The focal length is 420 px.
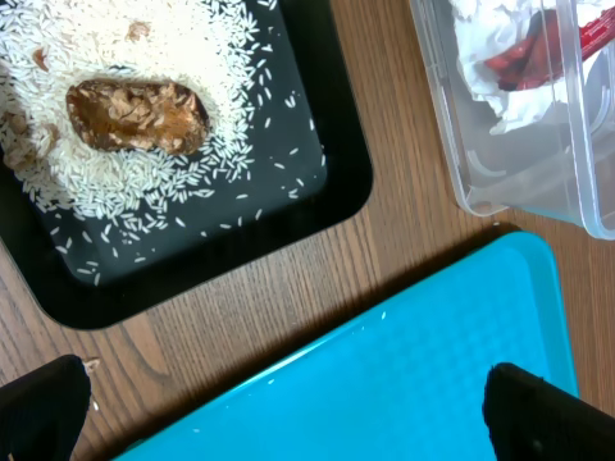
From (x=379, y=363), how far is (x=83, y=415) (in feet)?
0.84

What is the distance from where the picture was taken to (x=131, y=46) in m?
0.21

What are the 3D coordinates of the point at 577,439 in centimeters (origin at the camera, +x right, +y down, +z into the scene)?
(4.4, 3.4, 6.9)

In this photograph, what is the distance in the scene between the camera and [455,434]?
14.43 inches

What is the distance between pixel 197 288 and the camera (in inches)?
10.10

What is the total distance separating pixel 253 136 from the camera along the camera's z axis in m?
0.25

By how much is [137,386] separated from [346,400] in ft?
0.50

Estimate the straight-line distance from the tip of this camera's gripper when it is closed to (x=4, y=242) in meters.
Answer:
0.17

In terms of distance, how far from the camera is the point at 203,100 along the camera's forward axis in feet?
0.76

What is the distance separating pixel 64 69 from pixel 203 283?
0.13 m

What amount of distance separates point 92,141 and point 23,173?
0.04 m

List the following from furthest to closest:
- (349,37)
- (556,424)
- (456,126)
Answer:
1. (456,126)
2. (349,37)
3. (556,424)

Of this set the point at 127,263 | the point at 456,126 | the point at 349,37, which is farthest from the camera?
the point at 456,126

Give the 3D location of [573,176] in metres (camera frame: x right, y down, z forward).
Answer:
(0.143, -0.029, 0.228)

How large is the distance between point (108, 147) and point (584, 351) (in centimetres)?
45.7

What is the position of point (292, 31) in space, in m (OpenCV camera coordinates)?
(-0.009, -0.117, 0.244)

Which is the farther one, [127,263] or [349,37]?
[349,37]

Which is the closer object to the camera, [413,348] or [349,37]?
[349,37]

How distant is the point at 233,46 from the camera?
234mm

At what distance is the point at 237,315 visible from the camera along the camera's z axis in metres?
0.27

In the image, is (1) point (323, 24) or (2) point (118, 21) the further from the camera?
(1) point (323, 24)

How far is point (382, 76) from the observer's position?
27.9cm

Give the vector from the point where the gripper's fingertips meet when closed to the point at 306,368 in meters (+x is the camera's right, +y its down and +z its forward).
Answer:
(0.004, 0.064, 0.200)

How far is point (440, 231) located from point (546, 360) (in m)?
0.18

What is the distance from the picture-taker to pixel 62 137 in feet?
0.68

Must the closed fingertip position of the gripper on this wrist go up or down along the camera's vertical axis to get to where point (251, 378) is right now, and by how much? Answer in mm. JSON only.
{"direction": "down", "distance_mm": 64}

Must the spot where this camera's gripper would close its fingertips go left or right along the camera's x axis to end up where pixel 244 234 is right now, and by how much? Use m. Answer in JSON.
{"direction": "left", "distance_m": 0.034}
